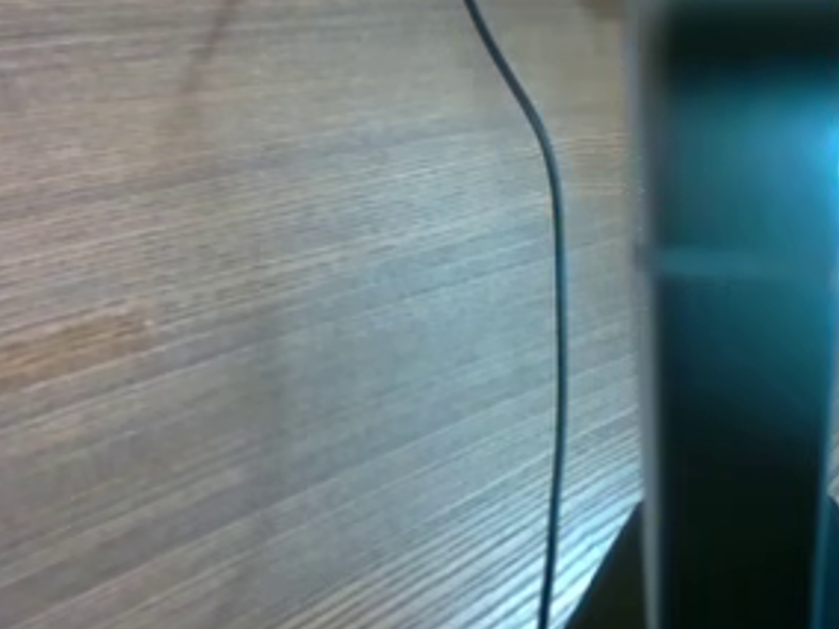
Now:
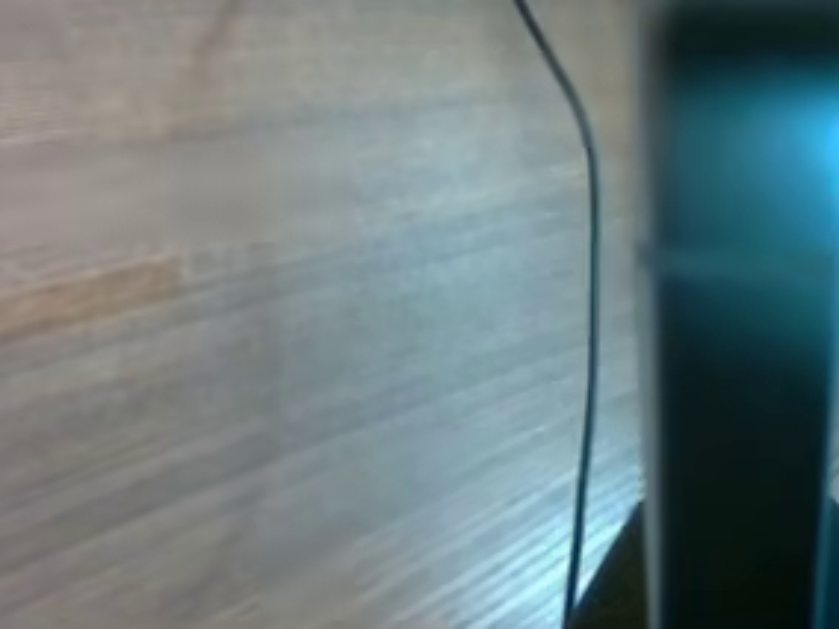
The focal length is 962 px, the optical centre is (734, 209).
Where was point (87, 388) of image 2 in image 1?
[49, 447]
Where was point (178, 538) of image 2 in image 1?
[151, 597]
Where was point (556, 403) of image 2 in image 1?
[545, 435]
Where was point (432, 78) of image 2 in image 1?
[403, 110]
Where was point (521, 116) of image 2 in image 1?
[497, 144]
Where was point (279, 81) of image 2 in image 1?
[242, 121]
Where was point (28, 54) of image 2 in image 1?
out of view
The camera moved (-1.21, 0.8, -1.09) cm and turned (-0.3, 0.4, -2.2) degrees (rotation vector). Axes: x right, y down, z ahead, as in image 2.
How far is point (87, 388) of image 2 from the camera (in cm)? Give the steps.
Same point in image 1: (49, 447)
Lens distortion: too large to triangulate
Depth by eye ≈ 34.1 cm
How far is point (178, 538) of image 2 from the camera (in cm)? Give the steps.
Same point in image 1: (151, 597)
Lens distortion: small
Corrected for the turn = (151, 597) rotated by (0.3, -0.4, 2.2) degrees = (129, 570)
Disparity in x = 129 − 178 = -49 px
Pixels from centre = 129 − 734 = -605 px
Depth = (focal length × move right − pixels from centre × move ahead) ÷ disparity = (962 × (-1.21) − (-605) × (-1.09)) ÷ (-49) = (-1164.02 − 659.45) ÷ (-49) = -1823.47 ÷ (-49) = 37.2 cm
